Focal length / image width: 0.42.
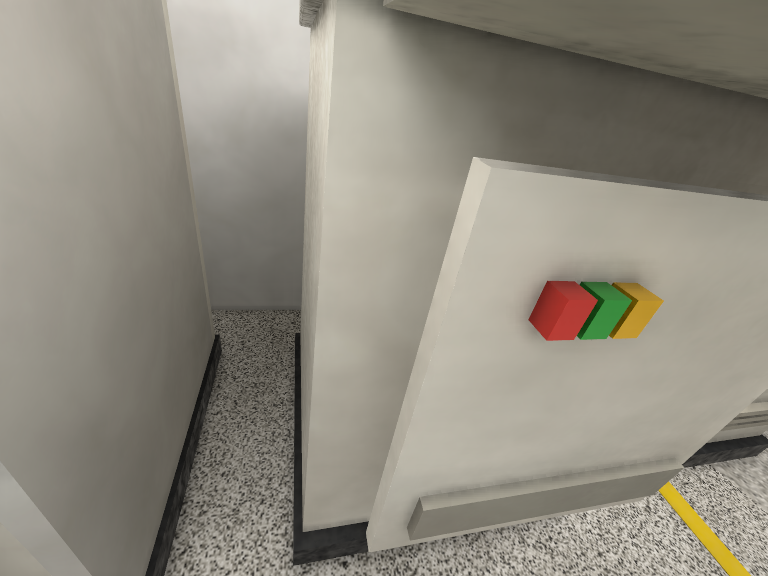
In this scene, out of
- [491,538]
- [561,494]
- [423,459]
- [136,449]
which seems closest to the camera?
[423,459]

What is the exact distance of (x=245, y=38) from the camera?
1477 millimetres

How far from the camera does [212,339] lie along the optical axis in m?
1.773

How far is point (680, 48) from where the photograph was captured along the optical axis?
32.0 cm

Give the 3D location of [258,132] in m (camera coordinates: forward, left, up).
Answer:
(1.687, 0.627, 0.777)

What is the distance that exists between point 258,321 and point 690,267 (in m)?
2.119

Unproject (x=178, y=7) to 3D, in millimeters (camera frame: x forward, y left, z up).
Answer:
(1379, 840, 1146)

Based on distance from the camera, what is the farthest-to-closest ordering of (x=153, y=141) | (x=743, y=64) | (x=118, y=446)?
(x=153, y=141) > (x=118, y=446) > (x=743, y=64)

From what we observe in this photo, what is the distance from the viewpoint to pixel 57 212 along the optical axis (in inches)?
23.57

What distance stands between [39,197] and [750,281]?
1111 mm

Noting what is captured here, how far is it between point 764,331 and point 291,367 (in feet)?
5.899

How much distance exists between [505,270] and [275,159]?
5.549 feet

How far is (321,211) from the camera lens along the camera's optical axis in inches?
22.51

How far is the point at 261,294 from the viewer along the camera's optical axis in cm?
220.5

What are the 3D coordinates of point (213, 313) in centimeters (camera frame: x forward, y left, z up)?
(216.5, 109.3, -16.4)

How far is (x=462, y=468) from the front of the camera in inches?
24.76

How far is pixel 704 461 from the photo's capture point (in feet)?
5.753

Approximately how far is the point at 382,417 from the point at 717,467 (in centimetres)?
207.0

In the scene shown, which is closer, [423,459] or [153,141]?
[423,459]

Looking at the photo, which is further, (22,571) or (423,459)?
(22,571)

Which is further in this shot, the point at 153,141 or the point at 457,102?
the point at 153,141

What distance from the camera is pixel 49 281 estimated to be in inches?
22.91

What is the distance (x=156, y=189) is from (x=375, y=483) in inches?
44.45
